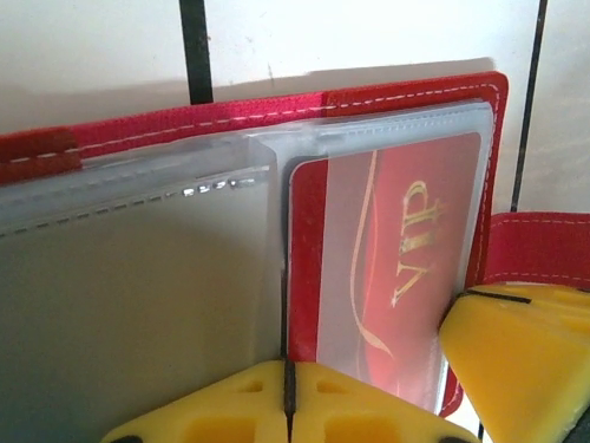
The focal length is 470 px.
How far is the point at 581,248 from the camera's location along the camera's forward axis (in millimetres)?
125

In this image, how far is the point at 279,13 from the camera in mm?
77

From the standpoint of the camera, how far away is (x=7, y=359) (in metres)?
0.062

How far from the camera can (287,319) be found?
89mm

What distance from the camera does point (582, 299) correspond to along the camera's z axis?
0.119 m

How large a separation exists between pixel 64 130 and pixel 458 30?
8.7 centimetres

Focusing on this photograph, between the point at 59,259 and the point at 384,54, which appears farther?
the point at 384,54

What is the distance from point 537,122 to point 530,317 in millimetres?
64

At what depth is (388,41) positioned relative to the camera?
9.3 centimetres

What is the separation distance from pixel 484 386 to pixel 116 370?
0.267ft

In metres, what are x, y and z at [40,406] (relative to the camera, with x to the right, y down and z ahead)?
(-0.037, 0.027, 0.066)

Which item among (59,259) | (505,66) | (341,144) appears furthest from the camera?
(505,66)

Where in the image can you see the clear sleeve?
(380, 136)

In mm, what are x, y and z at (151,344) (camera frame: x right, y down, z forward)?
(-23, 20, 74)

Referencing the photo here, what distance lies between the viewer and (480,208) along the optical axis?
0.123 metres

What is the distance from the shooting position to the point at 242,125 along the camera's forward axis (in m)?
0.074

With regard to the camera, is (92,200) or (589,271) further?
(589,271)

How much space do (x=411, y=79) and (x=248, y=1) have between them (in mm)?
43
